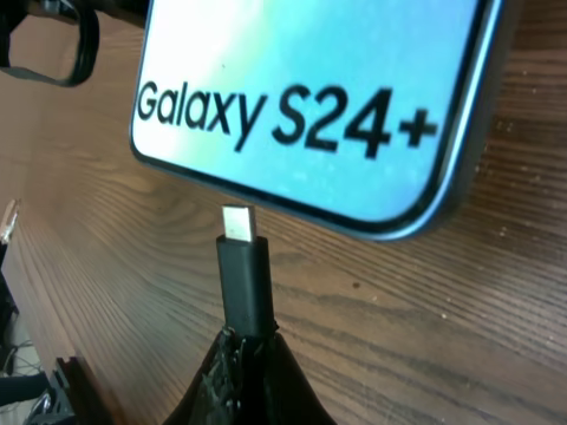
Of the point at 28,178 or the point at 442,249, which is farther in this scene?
the point at 28,178

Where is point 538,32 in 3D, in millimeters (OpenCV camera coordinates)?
(108, -77, 168)

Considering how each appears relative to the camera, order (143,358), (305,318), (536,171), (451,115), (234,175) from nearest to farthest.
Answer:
(451,115)
(234,175)
(536,171)
(305,318)
(143,358)

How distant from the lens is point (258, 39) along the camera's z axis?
6.3 cm

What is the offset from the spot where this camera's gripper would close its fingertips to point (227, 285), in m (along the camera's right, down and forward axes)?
(-0.007, -0.018, -0.010)

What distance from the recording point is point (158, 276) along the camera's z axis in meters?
0.323

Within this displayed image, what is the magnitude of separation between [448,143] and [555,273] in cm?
13.7

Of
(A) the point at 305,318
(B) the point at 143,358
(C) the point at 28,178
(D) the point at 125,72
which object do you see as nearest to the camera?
(A) the point at 305,318

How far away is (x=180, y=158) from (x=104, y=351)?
1.173 ft

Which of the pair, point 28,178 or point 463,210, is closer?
point 463,210

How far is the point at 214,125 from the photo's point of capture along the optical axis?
70 millimetres

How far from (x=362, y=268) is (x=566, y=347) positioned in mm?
86

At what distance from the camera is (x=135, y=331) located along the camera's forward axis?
0.333 metres

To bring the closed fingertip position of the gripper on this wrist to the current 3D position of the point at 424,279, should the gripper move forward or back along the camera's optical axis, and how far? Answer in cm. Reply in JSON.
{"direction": "forward", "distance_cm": 8.4}

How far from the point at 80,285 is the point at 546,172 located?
0.447m

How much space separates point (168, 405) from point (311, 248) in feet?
0.563

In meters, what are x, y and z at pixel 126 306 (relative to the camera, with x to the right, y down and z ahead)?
(-0.147, 0.088, 0.350)

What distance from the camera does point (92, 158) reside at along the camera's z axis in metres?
0.479

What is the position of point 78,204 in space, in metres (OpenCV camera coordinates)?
(-0.267, -0.010, 0.482)

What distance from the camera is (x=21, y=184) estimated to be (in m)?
0.688

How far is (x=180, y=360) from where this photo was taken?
0.284m

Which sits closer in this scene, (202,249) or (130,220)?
(202,249)

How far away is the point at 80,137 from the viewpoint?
52.7 centimetres

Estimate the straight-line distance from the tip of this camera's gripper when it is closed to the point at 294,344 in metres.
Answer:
0.131

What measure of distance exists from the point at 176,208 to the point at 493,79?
0.304 metres

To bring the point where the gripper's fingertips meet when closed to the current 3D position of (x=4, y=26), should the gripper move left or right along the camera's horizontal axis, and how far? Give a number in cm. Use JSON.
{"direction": "left", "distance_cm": 11.7}

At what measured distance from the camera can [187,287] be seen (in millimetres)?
295
